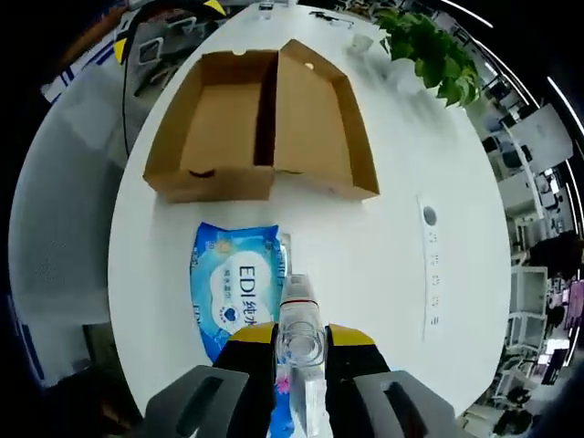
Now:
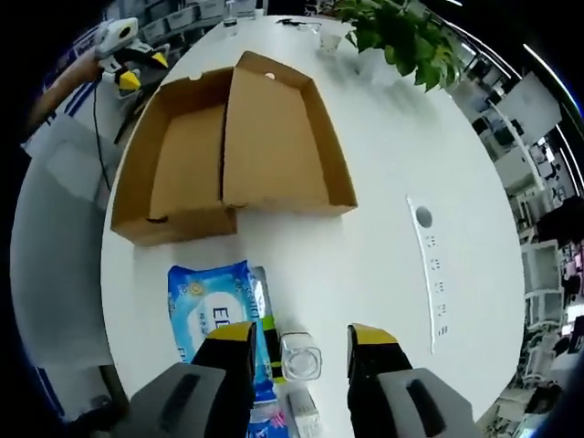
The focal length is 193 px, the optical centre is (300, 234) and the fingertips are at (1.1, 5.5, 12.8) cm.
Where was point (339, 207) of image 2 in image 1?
[364, 192]
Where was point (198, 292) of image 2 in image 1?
[226, 250]
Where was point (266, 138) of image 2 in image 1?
[307, 120]
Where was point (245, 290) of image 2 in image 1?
[276, 251]
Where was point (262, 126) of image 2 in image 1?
[303, 109]
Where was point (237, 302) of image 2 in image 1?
[265, 262]
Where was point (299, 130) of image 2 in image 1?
[332, 119]
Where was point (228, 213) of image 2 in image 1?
[271, 178]
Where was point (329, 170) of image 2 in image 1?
[356, 157]
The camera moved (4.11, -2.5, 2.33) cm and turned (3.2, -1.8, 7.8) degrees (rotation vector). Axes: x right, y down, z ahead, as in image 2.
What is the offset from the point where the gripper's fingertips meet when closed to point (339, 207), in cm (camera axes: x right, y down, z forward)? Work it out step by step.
In image 1: (364, 192)
Lens distortion: too large to triangulate
Estimated depth ≈ 22.0 cm
Right of the camera = (x - centre x) · depth / focal length = (339 - 300) · 22.0 / 193 = 4.4 cm
Down from the camera = (y - centre y) · depth / focal length = (207 - 234) · 22.0 / 193 = -3.1 cm
From the fingertips = (right, down, depth) - fingertips = (4.4, -3.1, 22.0) - (1.1, 5.5, 12.8) = (3.3, -8.6, 9.2) cm
Would closing now pinch that exact spot? no
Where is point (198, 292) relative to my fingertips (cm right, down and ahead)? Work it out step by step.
In image 1: (226, 250)
Lens distortion: too large to triangulate
Estimated depth ≈ 19.2 cm
Right of the camera ≈ -11.7 cm
Down from the camera ≈ 6.6 cm
From the fingertips = (right, down, depth) - fingertips = (-11.7, 6.6, 19.2) - (1.1, 5.5, 12.8) = (-12.8, 1.1, 6.4) cm
Would closing now pinch that exact spot? no
